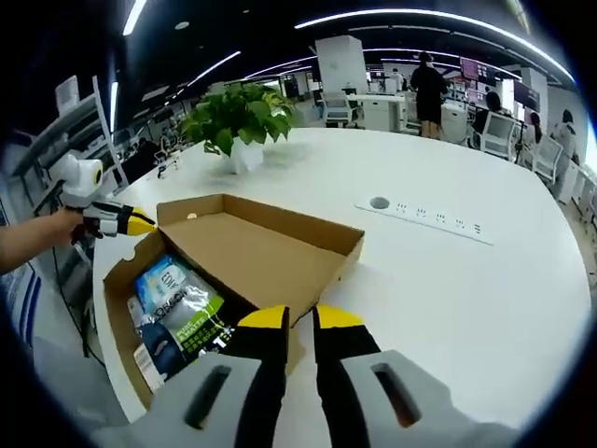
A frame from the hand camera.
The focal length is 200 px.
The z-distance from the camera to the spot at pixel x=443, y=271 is 21.9 centimeters.
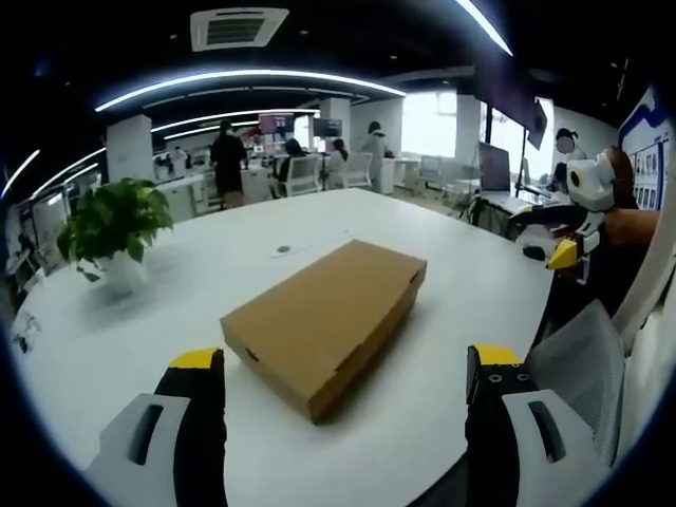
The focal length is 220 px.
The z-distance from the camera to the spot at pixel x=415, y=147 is 500.0 centimeters.
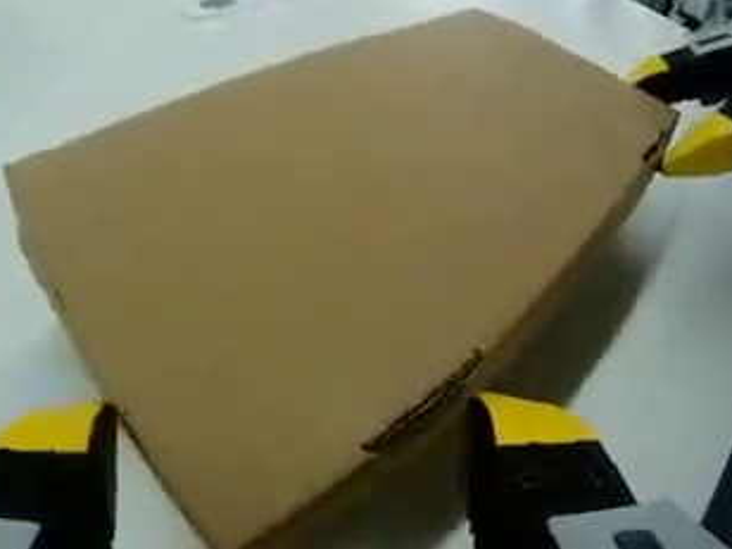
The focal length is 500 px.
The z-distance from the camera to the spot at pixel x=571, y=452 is 9.3 centimeters.
